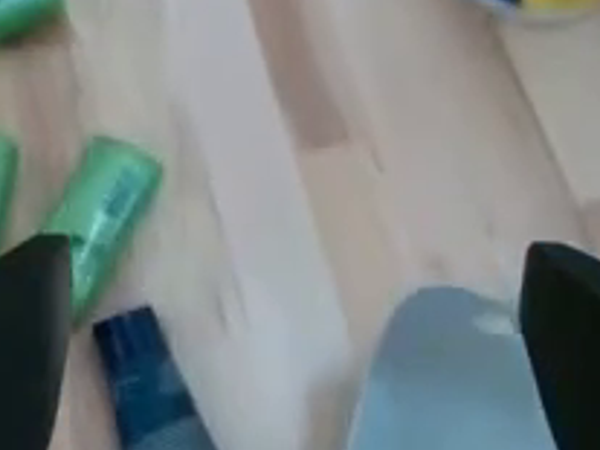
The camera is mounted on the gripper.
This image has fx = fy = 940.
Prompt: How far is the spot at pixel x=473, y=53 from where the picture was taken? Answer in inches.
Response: Roughly 20.2 in

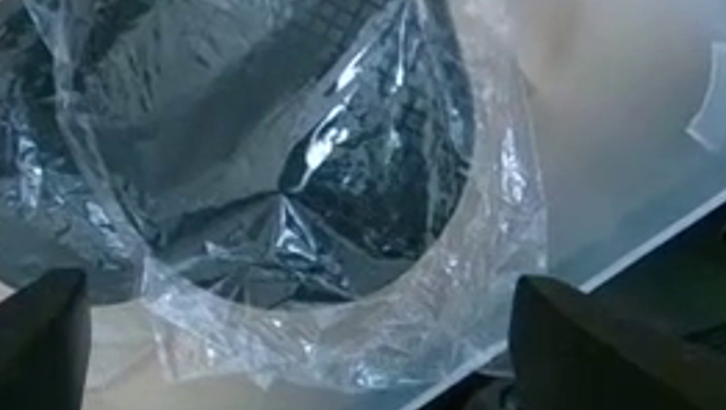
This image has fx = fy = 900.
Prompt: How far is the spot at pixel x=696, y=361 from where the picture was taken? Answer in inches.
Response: Roughly 3.5 in

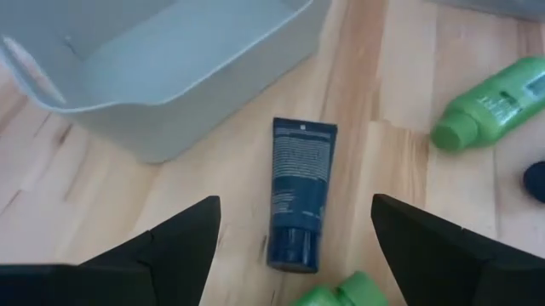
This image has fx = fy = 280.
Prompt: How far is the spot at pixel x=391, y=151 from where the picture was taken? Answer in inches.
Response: Roughly 7.6 in

